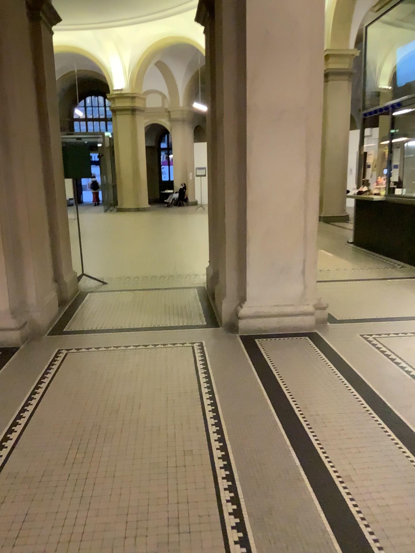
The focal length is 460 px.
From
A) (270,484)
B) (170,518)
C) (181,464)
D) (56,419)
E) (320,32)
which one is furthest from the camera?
(320,32)

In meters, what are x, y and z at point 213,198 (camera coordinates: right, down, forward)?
(0.08, -0.74, 4.75)

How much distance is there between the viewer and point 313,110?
403 centimetres

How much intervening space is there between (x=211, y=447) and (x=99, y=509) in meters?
0.67

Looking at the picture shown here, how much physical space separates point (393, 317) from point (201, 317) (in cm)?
188

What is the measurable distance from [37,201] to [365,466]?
11.8 ft

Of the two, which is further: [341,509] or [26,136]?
[26,136]

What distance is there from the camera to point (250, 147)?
3928 millimetres

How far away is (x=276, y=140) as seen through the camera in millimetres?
3938

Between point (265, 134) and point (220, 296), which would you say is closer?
point (265, 134)

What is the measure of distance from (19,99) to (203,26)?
74.0 inches

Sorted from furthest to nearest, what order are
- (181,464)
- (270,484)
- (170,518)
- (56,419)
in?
1. (56,419)
2. (181,464)
3. (270,484)
4. (170,518)

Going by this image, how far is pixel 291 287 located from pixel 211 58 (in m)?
2.29

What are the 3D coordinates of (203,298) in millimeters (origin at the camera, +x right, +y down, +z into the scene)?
(-37, 300, 4984)

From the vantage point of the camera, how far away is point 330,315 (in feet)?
14.8

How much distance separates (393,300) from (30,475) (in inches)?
158

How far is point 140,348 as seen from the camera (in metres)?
3.86

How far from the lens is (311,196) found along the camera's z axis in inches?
166

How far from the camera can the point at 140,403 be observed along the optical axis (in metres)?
2.90

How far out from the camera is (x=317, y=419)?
2.67m

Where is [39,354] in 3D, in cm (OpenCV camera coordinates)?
(-138, 69, 379)

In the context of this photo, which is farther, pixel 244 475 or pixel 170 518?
pixel 244 475

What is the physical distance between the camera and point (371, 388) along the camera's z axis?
3.03 metres
